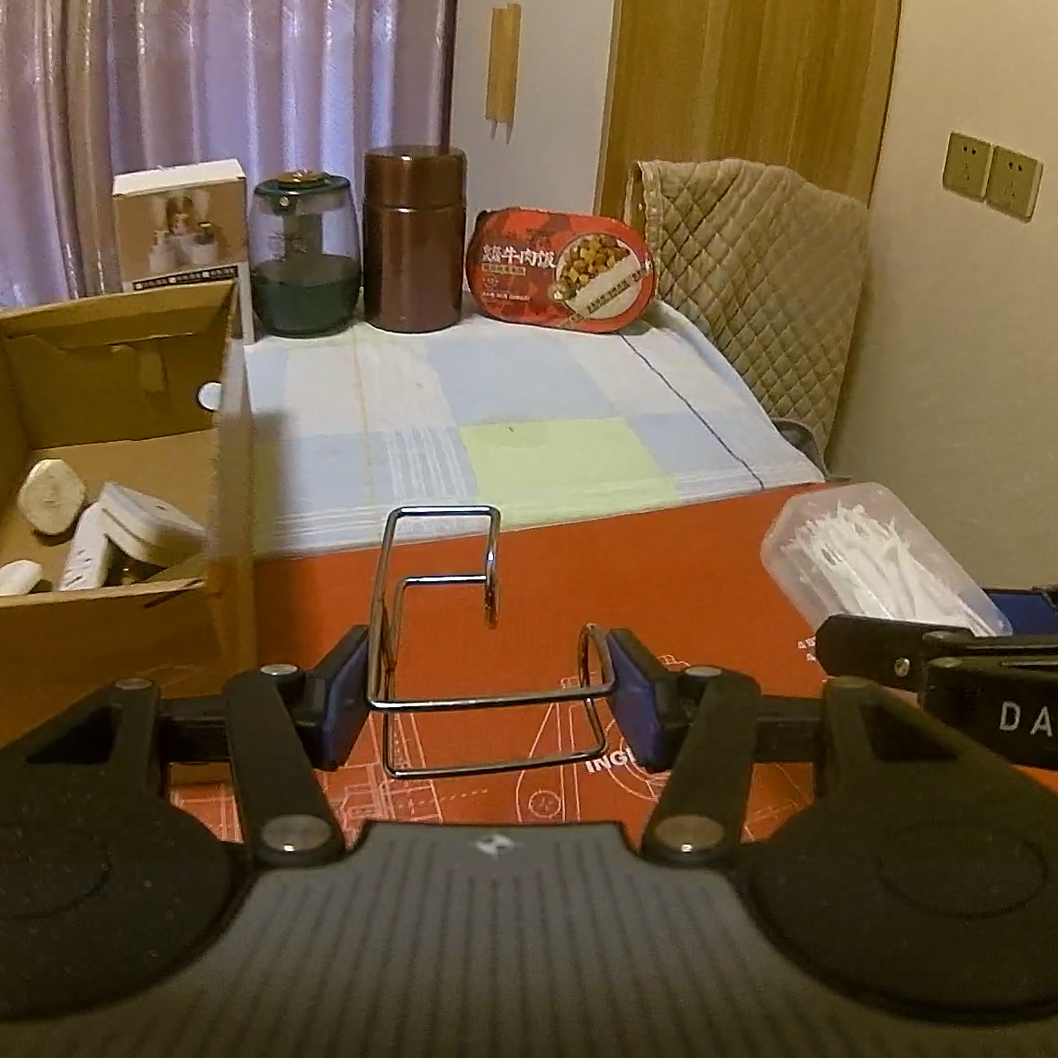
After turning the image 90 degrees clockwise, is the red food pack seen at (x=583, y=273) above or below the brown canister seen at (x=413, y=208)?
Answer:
Below
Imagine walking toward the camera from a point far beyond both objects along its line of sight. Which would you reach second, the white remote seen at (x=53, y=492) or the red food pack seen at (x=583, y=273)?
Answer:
The white remote
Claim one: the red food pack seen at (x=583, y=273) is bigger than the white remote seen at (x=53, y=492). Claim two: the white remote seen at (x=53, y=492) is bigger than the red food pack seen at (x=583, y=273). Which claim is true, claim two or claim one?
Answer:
Claim one
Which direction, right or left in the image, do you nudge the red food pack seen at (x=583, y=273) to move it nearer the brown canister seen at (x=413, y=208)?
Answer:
Left
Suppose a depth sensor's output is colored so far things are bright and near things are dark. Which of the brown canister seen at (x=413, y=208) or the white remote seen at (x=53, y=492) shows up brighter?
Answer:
The brown canister
